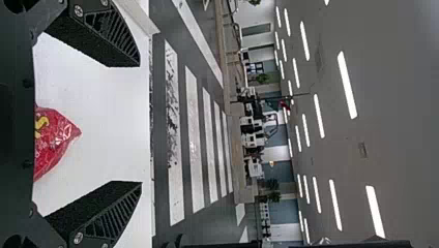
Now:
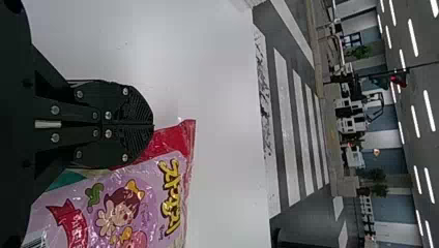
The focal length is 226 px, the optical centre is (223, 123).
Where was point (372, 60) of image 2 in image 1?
[270, 86]
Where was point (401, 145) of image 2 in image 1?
[290, 158]
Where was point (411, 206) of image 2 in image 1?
[296, 208]
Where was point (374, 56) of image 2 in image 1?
[272, 83]
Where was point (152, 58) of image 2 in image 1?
[57, 67]
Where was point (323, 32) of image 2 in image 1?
[232, 57]
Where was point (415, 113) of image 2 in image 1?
[298, 131]
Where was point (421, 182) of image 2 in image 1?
[302, 187]
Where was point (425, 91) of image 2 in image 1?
[303, 114]
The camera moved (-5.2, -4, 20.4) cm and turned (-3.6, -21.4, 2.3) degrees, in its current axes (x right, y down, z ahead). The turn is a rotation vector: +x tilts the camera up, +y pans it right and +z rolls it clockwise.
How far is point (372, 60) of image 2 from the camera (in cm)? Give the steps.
Same point in image 1: (270, 86)
Lens distortion: small
Corrected for the turn = (270, 86) rotated by (3.6, 21.4, -2.3) degrees = (370, 59)
Parallax in x = 370 − 372 = -2 px, too small to triangulate
Depth ≈ 1258.6 cm
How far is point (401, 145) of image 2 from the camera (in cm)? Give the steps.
Same point in image 1: (290, 158)
Lens distortion: small
Corrected for the turn = (290, 158) rotated by (3.6, 21.4, -2.3) degrees = (399, 144)
Parallax in x = 399 − 401 = -2 px, too small to triangulate
Depth ≈ 1234.0 cm
